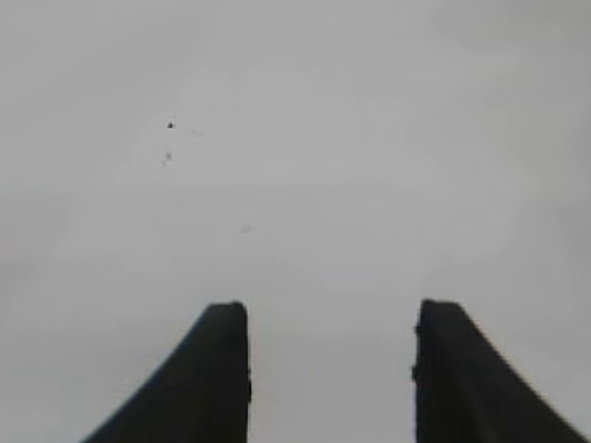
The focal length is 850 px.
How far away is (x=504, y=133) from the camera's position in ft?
1.353

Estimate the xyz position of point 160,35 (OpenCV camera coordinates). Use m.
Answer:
(-0.073, -0.100, 0.456)

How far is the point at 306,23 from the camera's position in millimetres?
457

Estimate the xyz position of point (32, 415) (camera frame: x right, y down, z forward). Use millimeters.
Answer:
(-103, 76, 346)

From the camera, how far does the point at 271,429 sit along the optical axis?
1.113 feet

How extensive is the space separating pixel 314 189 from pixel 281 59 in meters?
0.085

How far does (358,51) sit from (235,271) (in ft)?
0.473

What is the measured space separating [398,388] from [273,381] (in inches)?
1.99

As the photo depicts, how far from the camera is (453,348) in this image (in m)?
0.105

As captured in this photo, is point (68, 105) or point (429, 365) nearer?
point (429, 365)

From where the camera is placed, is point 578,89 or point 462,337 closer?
point 462,337

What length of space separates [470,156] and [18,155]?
0.218m

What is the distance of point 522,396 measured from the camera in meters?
0.095

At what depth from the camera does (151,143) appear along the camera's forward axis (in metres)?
0.416

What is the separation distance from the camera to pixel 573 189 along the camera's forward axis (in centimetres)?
39.3

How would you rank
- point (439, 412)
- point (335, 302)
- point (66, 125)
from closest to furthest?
1. point (439, 412)
2. point (335, 302)
3. point (66, 125)

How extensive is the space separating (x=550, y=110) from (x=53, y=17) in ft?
0.886

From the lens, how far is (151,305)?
370mm

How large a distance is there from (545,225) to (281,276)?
12.2 centimetres

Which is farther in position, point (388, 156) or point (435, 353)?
point (388, 156)

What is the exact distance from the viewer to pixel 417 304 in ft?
1.195

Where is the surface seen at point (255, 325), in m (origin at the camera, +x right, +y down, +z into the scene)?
(-0.017, 0.044, 0.363)

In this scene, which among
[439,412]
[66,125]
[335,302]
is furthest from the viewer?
[66,125]
